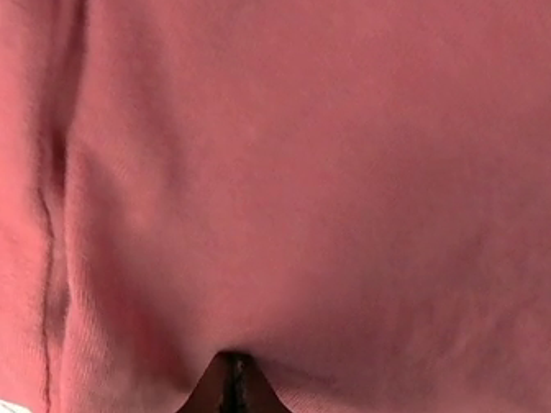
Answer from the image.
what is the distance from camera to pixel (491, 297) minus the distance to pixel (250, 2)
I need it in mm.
Close to 21 mm.
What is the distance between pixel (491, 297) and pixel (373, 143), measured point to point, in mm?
They're about 37 mm apart.
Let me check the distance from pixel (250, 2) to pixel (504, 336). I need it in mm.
My estimate is 73 mm.
